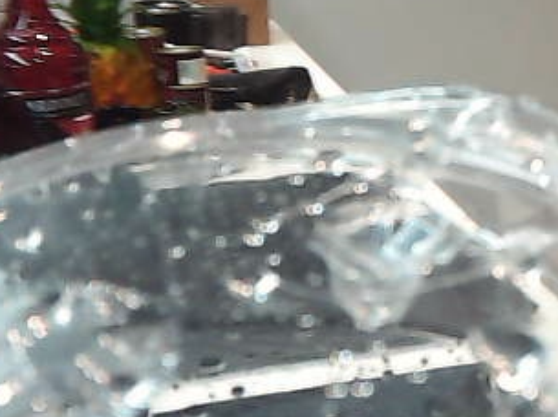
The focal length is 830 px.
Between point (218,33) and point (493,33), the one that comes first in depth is point (218,33).
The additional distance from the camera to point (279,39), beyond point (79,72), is 0.84 m.
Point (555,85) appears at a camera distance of 1.89 m.
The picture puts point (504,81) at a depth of 1.86 m.
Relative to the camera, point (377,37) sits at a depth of 1.77 m.
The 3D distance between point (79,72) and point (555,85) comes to 1.43 m.
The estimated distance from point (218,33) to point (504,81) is 0.89 m.
